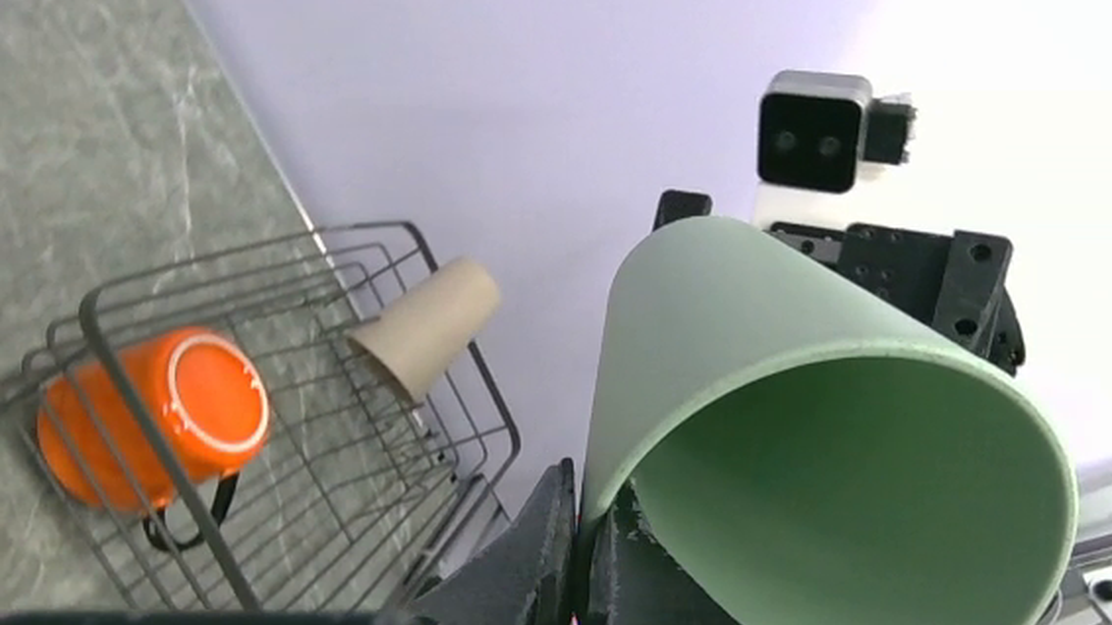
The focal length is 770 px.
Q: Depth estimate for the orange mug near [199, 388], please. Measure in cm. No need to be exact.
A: 42cm
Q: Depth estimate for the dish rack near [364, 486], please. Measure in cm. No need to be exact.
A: 71cm
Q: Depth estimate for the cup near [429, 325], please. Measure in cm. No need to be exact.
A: 67cm
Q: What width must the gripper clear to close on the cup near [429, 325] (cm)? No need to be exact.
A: 7cm
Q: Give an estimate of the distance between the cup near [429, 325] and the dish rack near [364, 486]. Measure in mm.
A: 166mm
